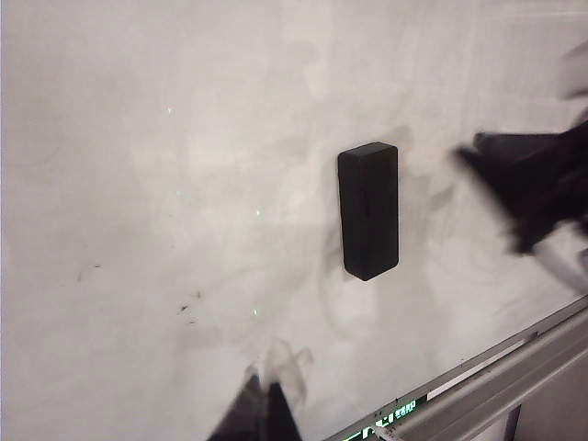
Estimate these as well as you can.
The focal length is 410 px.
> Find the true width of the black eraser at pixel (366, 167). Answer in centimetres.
Around 5.4cm.
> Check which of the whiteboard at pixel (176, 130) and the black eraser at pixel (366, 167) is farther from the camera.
The black eraser.
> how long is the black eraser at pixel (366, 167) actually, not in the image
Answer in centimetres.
Around 12.7cm.
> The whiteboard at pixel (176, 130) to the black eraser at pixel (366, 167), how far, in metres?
Around 0.156m.
